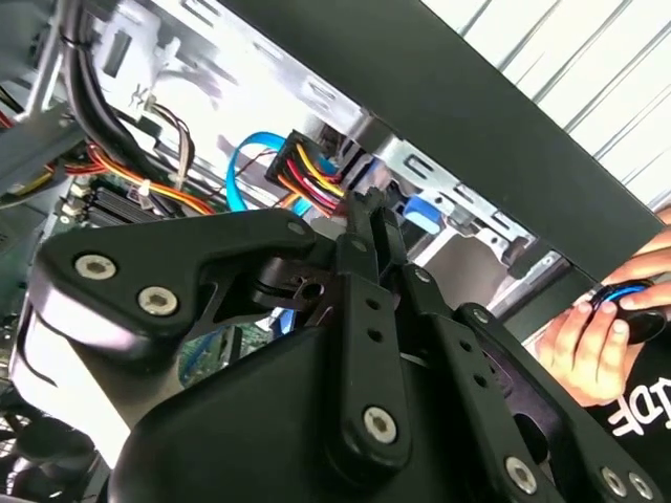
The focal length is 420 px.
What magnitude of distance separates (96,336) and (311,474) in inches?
1.58

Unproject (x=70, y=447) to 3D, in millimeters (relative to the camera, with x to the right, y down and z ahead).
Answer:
(-216, 163, 336)

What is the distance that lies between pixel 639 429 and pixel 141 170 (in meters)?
0.564

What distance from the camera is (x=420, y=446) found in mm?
74

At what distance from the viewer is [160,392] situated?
6.9cm

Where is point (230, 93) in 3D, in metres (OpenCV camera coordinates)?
(-0.076, -0.113, 0.300)

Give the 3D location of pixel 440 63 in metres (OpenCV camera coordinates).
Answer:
(0.035, -0.061, 0.134)

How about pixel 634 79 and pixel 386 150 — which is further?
pixel 634 79

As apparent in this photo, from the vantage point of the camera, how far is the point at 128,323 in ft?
0.212

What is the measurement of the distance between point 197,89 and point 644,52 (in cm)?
32.2

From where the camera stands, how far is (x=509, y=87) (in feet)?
0.457

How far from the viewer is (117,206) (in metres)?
0.322

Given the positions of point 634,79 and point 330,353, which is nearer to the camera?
point 330,353

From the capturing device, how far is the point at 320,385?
0.076m

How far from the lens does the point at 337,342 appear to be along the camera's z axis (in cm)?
8.2

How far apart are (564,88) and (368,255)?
0.278 metres

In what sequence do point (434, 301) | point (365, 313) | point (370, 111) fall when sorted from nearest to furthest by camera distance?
point (365, 313)
point (434, 301)
point (370, 111)

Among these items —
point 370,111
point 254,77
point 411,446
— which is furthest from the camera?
point 254,77

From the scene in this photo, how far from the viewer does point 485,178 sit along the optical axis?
157mm

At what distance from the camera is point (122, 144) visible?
0.704ft

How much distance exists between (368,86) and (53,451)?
0.371 m

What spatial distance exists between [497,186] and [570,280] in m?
0.063

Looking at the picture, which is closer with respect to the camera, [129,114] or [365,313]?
[365,313]
